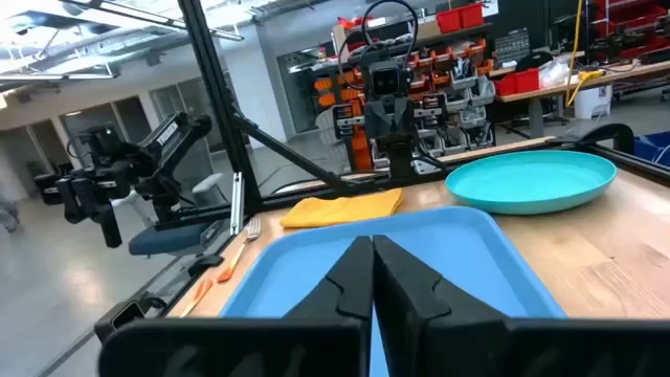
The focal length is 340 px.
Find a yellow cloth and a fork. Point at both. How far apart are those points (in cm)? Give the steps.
Yellow cloth: pixel (315, 213), depth ≈ 68.9 cm
Fork: pixel (254, 224), depth ≈ 74.0 cm
Gap in the image plane ≈ 13.9 cm
Depth gap = 74.0 − 68.9 = 5.1 cm
Distance = √(gap in the image plane² + depth gap²) = √(13.9² + 5.1²) = 14.8 cm
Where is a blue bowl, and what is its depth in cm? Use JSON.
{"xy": [534, 182], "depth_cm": 59.1}
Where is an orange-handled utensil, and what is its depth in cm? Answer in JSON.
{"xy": [205, 286], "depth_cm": 52.7}
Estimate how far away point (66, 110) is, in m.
4.429
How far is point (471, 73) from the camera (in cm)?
209.1
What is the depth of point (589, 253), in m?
0.383
